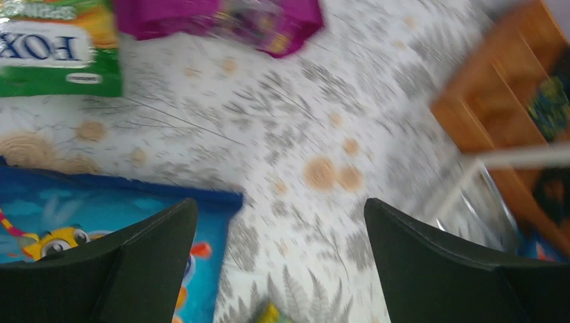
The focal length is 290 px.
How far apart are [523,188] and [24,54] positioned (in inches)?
22.50

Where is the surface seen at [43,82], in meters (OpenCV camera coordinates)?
(-0.203, -0.069, 0.239)

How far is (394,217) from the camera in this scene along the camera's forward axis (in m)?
0.112

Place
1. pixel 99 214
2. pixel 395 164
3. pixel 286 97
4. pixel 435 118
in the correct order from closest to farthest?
pixel 99 214 < pixel 286 97 < pixel 395 164 < pixel 435 118

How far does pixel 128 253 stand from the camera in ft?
0.271

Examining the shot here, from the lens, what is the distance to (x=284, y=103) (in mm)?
330

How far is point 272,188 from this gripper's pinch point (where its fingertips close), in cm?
16.8

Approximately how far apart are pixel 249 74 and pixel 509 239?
446 mm

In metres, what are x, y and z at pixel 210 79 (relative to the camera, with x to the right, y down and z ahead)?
(-0.080, -0.090, 0.303)

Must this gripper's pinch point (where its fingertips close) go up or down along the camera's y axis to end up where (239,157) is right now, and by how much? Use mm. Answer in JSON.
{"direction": "up", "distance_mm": 26}

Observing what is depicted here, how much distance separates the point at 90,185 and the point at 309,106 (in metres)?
0.233

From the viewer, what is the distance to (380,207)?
12.7cm

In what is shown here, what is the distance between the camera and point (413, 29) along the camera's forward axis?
1.345 feet

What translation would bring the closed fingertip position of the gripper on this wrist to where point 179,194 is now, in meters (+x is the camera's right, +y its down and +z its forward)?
(-0.095, 0.008, 0.114)

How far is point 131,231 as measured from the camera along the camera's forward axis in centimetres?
9.5

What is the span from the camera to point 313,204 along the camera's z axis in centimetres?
33.2

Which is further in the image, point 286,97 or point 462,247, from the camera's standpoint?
point 286,97

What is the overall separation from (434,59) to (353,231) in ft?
0.916

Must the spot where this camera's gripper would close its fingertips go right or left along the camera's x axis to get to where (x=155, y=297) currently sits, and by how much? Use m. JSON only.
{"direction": "left", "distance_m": 0.044}

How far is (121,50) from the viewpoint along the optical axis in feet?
0.904

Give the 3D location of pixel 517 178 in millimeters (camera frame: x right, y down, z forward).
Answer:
(314, 19, 388)

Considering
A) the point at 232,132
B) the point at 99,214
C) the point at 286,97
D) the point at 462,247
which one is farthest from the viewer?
the point at 286,97

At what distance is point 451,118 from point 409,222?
1.146 feet

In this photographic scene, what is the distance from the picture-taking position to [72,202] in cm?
22.0

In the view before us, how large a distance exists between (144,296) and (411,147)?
0.374 metres

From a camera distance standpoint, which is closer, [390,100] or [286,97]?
[286,97]

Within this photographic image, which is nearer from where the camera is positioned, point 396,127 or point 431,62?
point 396,127
